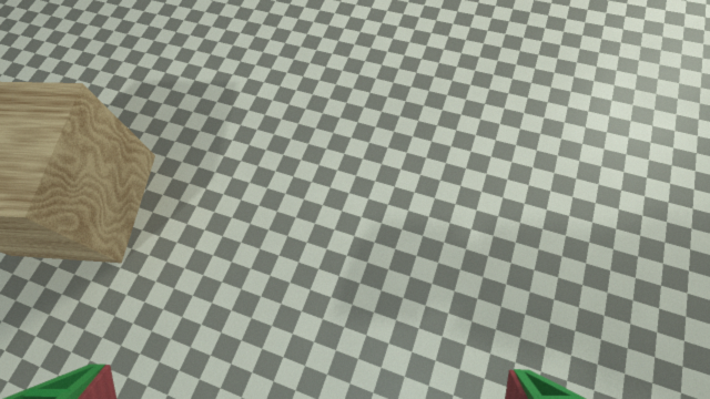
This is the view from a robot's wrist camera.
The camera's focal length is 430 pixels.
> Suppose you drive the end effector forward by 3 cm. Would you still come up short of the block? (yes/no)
Yes
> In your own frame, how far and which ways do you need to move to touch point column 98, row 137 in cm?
You'd move 9.5 cm left, 4.3 cm up and 9.2 cm forward.
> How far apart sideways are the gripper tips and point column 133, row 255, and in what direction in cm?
It's 9.1 cm left.
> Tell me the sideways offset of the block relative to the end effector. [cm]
For the block: 9.7 cm left.
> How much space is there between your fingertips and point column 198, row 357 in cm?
It's 9.3 cm.
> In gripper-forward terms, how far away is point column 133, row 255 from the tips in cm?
Roughly 9.5 cm ahead of the tips.
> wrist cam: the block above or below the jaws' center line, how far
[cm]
I'd say 3.3 cm up.
